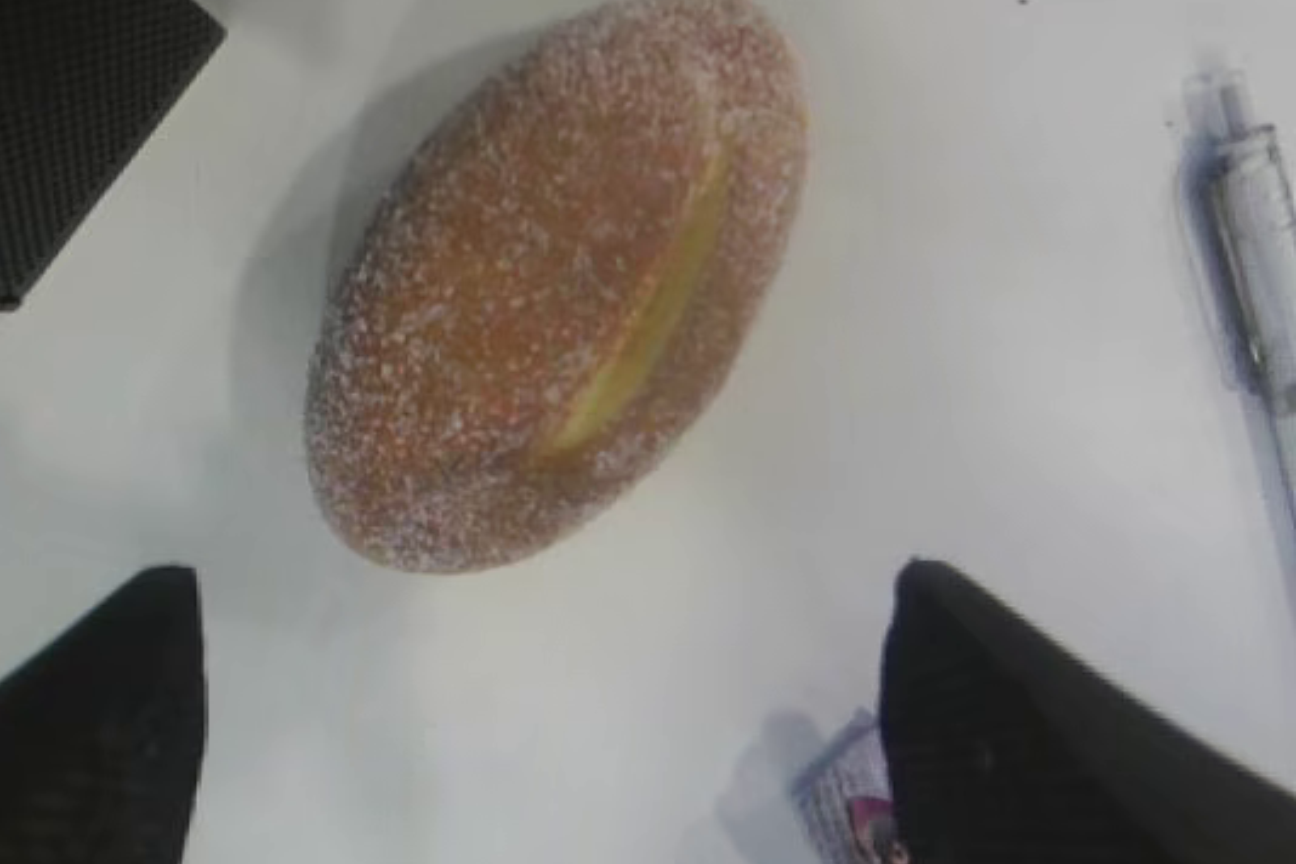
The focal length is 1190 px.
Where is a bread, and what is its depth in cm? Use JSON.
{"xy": [544, 307], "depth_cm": 17.3}
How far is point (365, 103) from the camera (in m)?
0.23
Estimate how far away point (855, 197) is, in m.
0.23
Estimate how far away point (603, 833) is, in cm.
23.2
